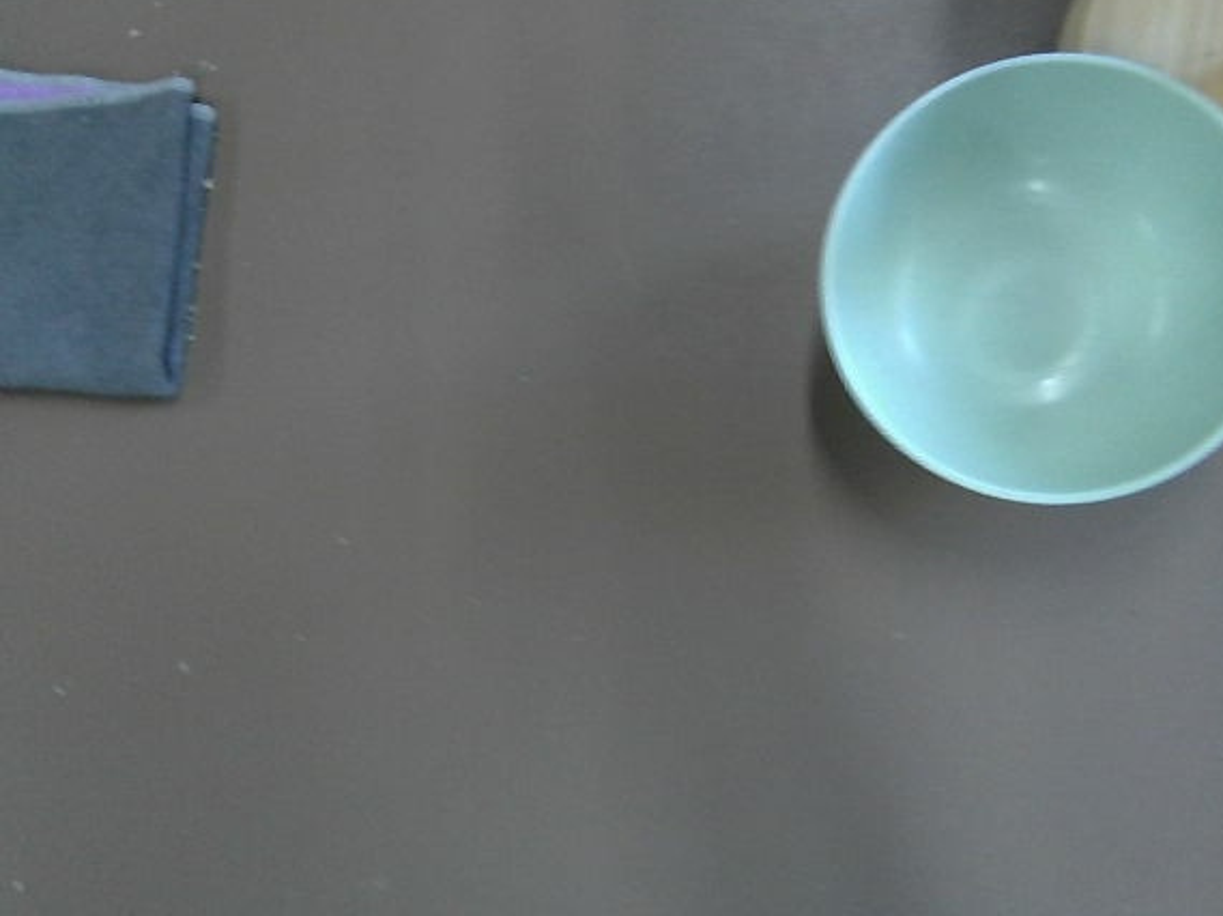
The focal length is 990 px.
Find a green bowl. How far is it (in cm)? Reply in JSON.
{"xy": [1062, 276], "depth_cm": 34.2}
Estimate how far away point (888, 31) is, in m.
0.362
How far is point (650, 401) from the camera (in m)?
0.365
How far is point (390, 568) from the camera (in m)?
0.374
